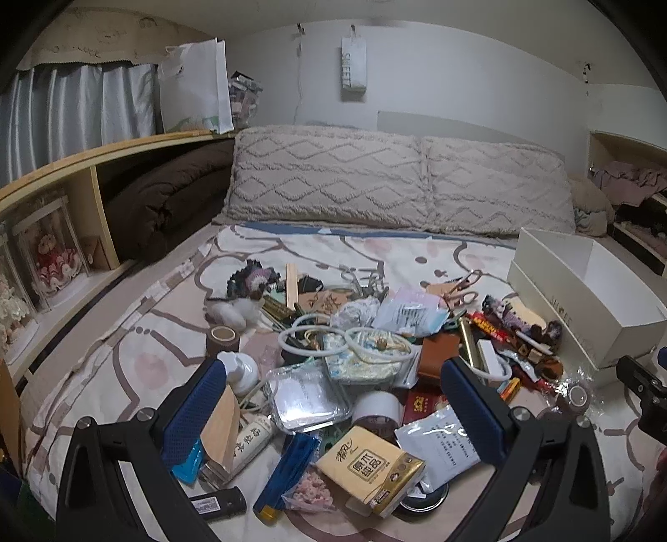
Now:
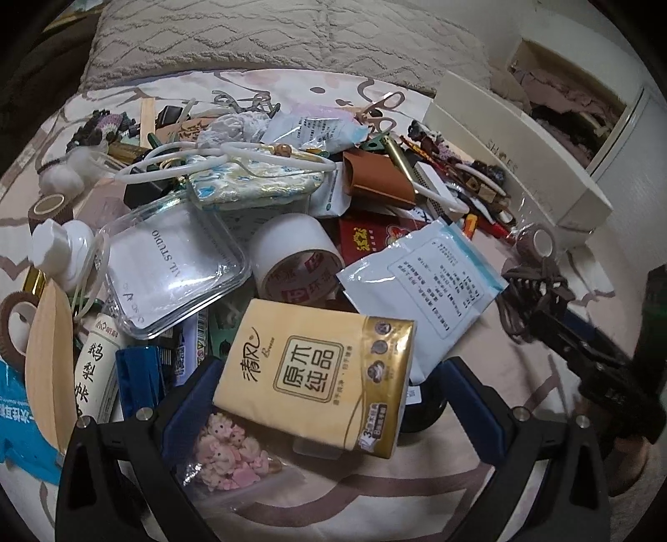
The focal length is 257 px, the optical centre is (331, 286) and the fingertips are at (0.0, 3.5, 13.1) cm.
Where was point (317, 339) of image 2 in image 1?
[377, 454]
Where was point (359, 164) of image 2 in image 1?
[427, 355]
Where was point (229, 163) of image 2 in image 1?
[348, 350]
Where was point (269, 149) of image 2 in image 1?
[374, 341]
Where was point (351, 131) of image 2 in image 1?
[432, 320]
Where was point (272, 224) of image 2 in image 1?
[368, 394]
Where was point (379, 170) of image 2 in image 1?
[440, 360]
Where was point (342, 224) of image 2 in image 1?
[410, 393]
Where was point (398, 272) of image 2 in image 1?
[431, 430]
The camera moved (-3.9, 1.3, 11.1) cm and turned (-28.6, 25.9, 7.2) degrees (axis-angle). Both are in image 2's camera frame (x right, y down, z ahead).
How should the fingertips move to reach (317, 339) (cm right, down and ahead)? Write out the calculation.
In image 1: (377, 454)
Lens distortion: too large to triangulate
Estimated depth ~ 9.9 cm
Right of the camera = (x - centre x) * depth / focal length = (317 - 331) * 9.9 / 257 = -0.5 cm
Down from the camera = (y - centre y) * depth / focal length = (339 - 286) * 9.9 / 257 = 2.0 cm
Offset = (right, down, depth) - fingertips = (-0.5, 2.0, 9.9) - (0.0, 3.5, 13.1) = (-0.5, -1.5, -3.2) cm
Would closing now pinch that exact spot? no
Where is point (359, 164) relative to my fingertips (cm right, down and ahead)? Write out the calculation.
In image 1: (427, 355)
Lens distortion: too large to triangulate
Estimated depth ~ 15.2 cm
Right of the camera ~ 1.8 cm
Down from the camera ~ -7.9 cm
Offset = (right, down, depth) - fingertips = (1.8, -7.9, 15.2) - (0.0, 3.5, 13.1) = (1.8, -11.4, 2.1) cm
Would closing now pinch that exact spot? no
